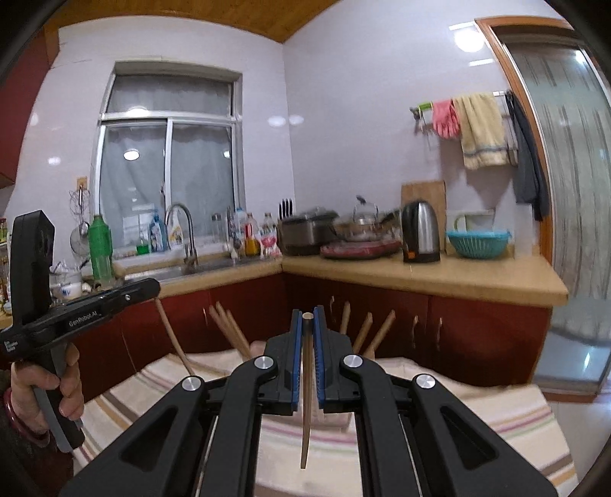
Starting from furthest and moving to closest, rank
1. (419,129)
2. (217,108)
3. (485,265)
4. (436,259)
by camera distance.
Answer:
(217,108) → (419,129) → (436,259) → (485,265)

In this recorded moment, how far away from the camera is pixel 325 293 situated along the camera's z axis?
93.1cm

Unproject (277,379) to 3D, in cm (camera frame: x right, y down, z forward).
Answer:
(-1.0, 4.3, 7.4)

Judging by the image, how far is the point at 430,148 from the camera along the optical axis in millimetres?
995

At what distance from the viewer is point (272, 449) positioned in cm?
29.6

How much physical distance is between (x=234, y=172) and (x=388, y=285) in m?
1.465

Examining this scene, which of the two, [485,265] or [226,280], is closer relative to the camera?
[485,265]

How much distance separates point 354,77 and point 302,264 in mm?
1313

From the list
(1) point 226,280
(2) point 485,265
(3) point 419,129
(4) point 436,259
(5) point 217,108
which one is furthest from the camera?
(5) point 217,108

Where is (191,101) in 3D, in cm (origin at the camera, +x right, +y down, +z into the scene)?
(-93.6, -126.5, 141.7)

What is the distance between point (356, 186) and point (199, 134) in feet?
4.077

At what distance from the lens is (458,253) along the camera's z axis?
2.644 feet

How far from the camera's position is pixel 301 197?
1820mm

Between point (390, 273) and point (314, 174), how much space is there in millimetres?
1196

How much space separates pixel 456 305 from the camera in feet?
1.748

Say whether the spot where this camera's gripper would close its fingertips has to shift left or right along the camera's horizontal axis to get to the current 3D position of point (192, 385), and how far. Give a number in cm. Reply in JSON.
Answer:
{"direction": "left", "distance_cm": 3.9}

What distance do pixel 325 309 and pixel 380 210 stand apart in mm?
701

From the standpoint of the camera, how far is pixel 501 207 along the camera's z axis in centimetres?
77.3

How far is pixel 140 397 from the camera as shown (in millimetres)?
386

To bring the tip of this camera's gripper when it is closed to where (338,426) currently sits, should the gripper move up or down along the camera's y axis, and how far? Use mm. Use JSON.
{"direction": "down", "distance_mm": 262}

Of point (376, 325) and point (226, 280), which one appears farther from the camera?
point (226, 280)

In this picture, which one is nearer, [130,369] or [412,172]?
[130,369]

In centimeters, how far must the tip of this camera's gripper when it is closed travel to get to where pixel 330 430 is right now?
34.4

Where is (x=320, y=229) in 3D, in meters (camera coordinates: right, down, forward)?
(0.069, -0.145, 1.207)

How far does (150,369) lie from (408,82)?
1.740 m

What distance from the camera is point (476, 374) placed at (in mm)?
482

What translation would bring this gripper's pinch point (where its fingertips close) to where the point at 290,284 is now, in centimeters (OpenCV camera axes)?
(-7.9, 9.1, 97.7)
